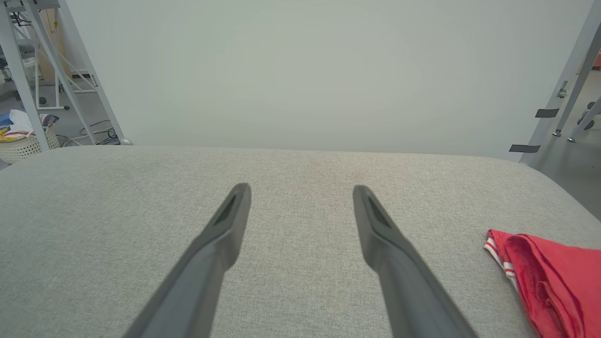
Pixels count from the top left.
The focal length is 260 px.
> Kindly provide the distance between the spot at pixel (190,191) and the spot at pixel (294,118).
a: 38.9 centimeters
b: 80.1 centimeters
a
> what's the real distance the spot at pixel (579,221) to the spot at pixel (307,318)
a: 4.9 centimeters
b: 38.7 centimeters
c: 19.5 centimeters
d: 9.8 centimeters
b
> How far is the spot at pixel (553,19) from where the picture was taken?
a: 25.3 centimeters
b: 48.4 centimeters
b
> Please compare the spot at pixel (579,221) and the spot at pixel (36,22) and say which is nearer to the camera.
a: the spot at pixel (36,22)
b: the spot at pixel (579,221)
b
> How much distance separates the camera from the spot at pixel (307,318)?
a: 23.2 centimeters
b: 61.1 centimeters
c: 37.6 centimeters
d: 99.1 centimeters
a
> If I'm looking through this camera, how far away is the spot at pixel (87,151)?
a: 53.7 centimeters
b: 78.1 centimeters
a
